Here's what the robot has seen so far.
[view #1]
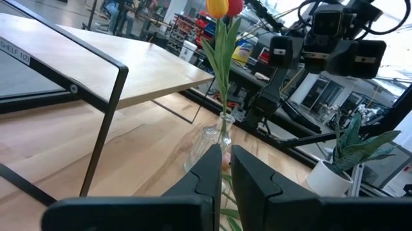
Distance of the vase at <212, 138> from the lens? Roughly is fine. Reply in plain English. The vase at <212, 138> sits about 39cm away.
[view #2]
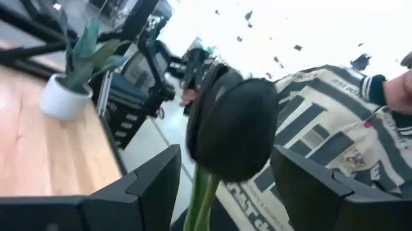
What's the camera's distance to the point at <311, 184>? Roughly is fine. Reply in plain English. That's 7cm.
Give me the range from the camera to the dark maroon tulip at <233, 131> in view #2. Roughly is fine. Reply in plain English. That's 10cm.
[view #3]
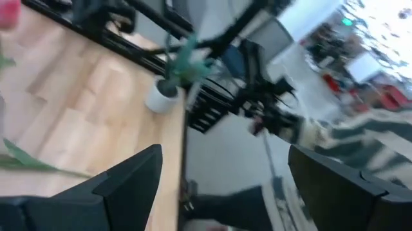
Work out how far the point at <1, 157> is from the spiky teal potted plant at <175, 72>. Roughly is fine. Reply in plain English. Straight line: 41cm.
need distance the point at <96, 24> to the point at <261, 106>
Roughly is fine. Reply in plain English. Straight line: 59cm.
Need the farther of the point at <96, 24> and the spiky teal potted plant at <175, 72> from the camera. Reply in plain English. The more distant is the spiky teal potted plant at <175, 72>.
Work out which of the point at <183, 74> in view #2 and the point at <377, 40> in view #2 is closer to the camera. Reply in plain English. The point at <183, 74> in view #2 is nearer.
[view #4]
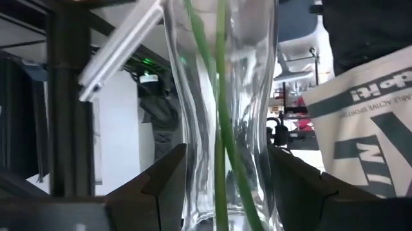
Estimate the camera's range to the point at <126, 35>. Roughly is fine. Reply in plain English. Approximately 21cm.
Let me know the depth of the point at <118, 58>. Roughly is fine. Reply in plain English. Approximately 22cm.
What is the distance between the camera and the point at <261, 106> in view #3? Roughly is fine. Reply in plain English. I'd say 79cm.
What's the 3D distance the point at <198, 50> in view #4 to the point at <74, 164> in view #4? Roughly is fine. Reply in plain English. 19cm
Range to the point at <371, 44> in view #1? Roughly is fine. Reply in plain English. Estimated at 30cm.
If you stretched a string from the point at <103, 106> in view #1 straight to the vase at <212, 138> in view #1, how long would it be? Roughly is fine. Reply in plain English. About 23cm, straight-line.
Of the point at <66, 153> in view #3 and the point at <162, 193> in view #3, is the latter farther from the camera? yes
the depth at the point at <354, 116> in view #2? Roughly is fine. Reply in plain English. The camera is 50cm from the point at <354, 116> in view #2.
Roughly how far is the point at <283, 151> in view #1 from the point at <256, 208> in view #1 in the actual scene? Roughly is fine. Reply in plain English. They're about 82cm apart.
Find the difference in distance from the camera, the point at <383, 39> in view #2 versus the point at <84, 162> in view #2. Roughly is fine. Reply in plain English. The point at <383, 39> in view #2 is 251cm farther back.
